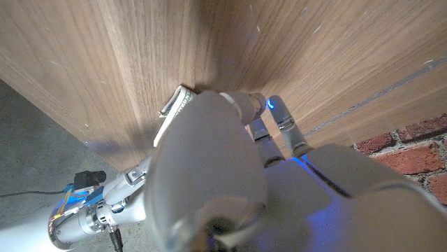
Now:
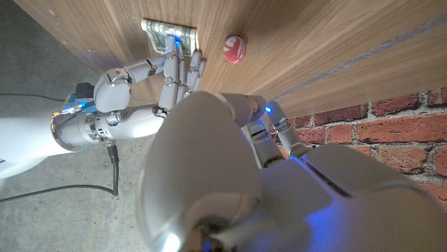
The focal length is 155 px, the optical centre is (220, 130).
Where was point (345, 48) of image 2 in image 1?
[324, 114]
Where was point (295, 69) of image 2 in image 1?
hidden
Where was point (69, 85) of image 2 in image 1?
[66, 170]
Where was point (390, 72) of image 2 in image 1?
[362, 122]
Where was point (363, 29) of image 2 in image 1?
[333, 102]
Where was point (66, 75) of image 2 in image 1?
[64, 161]
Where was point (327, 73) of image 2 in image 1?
[314, 130]
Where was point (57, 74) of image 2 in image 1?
[55, 161]
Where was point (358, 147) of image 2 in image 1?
hidden
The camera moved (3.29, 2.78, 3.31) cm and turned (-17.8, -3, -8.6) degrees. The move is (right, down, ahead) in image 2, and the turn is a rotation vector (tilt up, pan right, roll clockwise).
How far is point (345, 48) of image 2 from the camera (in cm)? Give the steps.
Same point in image 1: (324, 114)
Lens distortion: small, but non-square pixels can throw off triangulation
Estimated depth ≈ 23.3 cm
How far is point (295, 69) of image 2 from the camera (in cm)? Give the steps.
Same point in image 1: hidden, so can't triangulate
Estimated depth ≈ 30.2 cm
